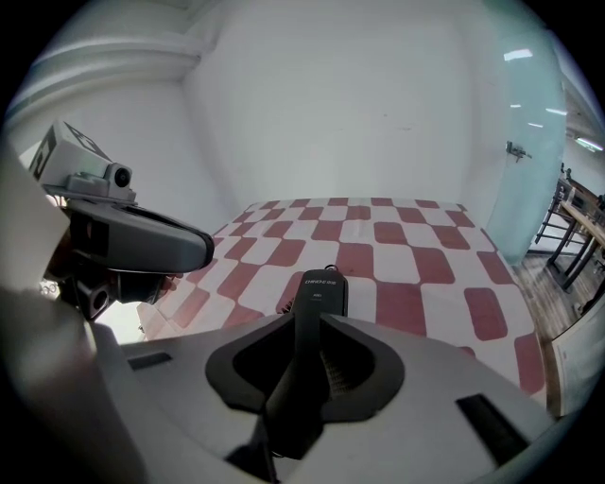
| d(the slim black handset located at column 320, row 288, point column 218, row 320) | 7in |
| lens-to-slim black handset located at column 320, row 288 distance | 6in |
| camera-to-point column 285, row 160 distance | 38in |
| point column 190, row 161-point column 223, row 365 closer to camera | point column 223, row 365 |
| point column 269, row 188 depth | 45in |
